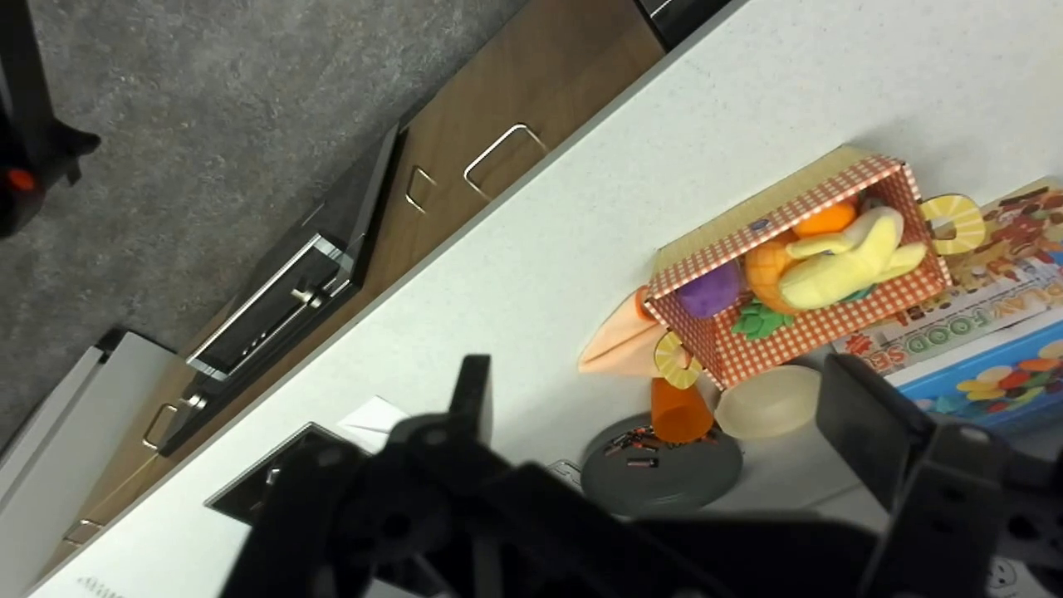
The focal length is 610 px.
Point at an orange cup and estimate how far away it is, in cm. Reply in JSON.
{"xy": [681, 416], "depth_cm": 77.4}
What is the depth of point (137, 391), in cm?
183.1
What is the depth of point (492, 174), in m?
0.787
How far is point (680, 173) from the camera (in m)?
0.651
